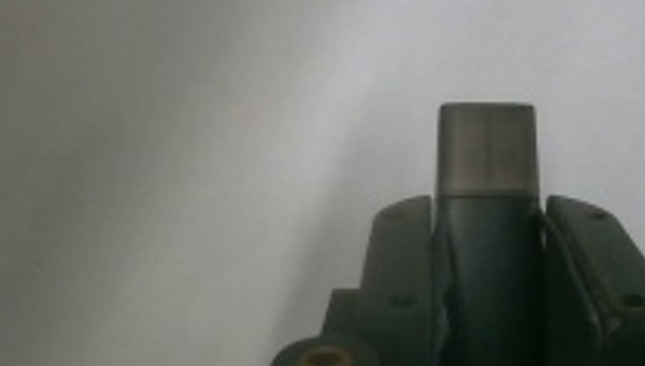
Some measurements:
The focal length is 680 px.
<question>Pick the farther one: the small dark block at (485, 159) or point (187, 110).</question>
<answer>That would be point (187, 110).</answer>
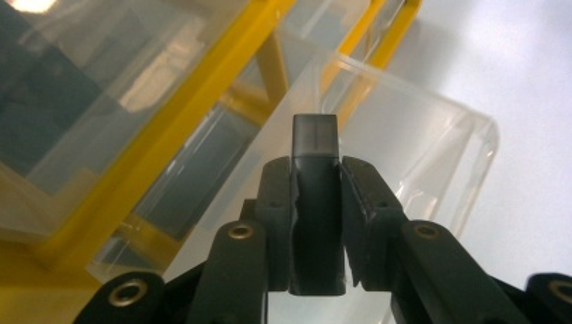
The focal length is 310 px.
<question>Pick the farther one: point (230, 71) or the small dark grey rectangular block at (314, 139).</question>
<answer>That would be point (230, 71).</answer>
